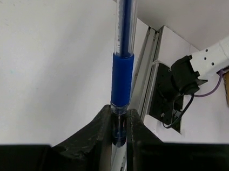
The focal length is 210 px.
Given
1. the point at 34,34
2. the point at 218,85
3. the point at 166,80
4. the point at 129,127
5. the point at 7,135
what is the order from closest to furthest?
1. the point at 129,127
2. the point at 7,135
3. the point at 34,34
4. the point at 166,80
5. the point at 218,85

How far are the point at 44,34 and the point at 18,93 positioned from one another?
17.0 cm

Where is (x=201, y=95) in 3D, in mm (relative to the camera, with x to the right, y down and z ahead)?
(297, 34, 704)

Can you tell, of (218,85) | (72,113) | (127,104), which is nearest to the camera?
(127,104)

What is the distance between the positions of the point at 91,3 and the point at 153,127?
16.28 inches

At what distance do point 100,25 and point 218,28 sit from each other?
424 mm

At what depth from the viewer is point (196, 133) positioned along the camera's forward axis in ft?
2.041

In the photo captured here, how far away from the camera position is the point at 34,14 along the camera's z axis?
53.3 centimetres

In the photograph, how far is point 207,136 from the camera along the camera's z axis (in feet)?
2.093

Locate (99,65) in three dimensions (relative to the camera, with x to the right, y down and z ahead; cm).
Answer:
(-3.8, -5.1, 56.0)

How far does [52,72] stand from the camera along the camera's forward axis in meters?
0.485

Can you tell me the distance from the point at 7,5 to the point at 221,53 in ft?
1.631

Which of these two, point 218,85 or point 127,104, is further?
point 218,85

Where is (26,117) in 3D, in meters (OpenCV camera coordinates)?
(-0.167, 0.063, 0.414)

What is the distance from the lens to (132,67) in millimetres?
116

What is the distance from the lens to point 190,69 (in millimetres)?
499

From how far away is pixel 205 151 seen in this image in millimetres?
32

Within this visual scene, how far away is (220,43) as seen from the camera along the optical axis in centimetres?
44.6

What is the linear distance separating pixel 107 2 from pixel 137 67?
24.5cm

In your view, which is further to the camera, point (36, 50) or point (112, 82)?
point (36, 50)

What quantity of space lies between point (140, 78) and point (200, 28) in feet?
1.075

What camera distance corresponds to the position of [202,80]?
19.25 inches

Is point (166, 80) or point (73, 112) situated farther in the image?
point (166, 80)
